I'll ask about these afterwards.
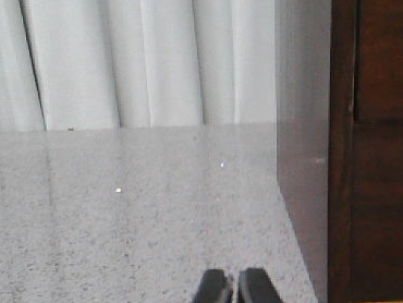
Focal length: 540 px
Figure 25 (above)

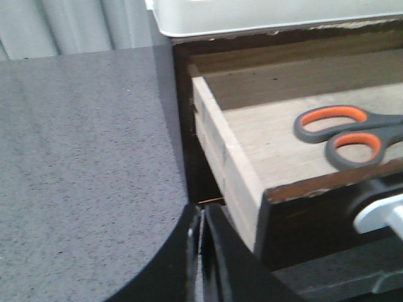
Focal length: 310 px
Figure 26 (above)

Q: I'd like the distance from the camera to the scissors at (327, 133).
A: Approximately 28 centimeters
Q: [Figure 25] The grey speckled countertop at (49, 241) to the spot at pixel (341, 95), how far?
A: Approximately 27 centimeters
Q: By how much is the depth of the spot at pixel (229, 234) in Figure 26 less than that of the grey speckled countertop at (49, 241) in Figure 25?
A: 34 centimeters
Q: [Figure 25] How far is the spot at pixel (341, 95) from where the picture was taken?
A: Approximately 26 centimeters
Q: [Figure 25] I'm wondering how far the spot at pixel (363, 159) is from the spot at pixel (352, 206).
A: Approximately 3 centimeters
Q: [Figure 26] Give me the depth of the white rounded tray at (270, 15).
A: Approximately 25 centimeters
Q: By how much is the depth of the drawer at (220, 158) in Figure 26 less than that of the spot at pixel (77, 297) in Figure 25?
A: 12 centimeters
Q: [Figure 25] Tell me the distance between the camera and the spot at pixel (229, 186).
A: Approximately 53 centimeters
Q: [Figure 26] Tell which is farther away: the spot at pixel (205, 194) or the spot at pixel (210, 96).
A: The spot at pixel (205, 194)
